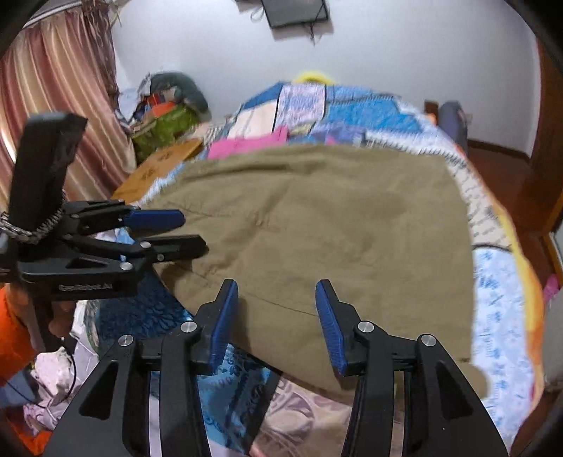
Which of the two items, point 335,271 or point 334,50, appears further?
point 334,50

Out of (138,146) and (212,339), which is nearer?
(212,339)

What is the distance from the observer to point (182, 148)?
2.788ft

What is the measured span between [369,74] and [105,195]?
2.137 m

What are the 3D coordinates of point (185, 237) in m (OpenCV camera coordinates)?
(-0.064, 0.003, 0.147)

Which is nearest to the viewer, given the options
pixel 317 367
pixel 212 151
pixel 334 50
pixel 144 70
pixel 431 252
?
pixel 317 367

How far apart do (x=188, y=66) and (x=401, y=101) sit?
1.681 meters

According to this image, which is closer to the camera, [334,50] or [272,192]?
[272,192]

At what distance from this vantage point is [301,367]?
10.5cm

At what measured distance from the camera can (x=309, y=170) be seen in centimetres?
24.1

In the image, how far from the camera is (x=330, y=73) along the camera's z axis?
46.42 inches

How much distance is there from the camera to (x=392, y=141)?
0.345 m

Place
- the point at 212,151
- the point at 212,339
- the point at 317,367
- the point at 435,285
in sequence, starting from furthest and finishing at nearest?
the point at 212,151, the point at 435,285, the point at 317,367, the point at 212,339

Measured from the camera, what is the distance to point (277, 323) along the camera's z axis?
12.1 cm

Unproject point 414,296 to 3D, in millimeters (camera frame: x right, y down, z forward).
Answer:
(101, 46, 129)

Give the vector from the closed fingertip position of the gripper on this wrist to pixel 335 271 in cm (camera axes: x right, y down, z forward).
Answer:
(4.1, -0.9, 2.0)

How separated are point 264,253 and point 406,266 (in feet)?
0.375

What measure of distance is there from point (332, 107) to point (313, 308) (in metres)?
0.672

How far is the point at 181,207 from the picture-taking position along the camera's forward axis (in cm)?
21.4

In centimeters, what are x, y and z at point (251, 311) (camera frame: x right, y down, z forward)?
(-1.5, 4.9, 12.9)

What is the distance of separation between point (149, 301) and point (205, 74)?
184.8cm

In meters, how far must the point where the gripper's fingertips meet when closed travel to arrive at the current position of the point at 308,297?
0.021

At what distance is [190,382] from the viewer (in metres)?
0.051

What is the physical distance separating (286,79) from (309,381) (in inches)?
66.43

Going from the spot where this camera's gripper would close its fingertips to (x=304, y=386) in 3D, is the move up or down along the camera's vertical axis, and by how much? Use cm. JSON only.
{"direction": "down", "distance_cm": 5.8}

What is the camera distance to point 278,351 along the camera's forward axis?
0.366 ft

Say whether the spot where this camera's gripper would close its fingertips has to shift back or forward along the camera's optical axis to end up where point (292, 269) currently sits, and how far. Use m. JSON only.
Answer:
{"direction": "forward", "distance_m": 0.020}
